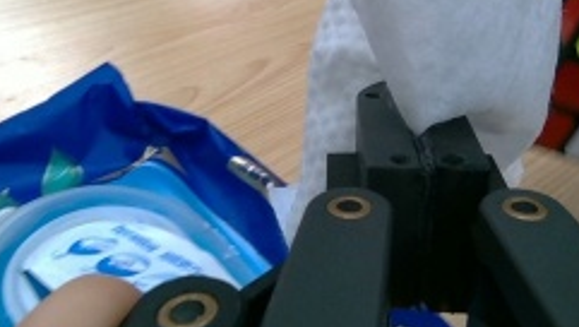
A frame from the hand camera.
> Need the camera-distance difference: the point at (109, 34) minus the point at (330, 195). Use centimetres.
It's 25.1 cm deeper.
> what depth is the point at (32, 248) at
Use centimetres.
The camera is 16.5 cm from the point at (32, 248).
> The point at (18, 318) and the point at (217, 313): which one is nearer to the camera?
Going with the point at (217, 313).
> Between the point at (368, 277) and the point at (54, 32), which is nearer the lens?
Pretty sure it's the point at (368, 277).
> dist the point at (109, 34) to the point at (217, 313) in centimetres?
approx 30.1 cm
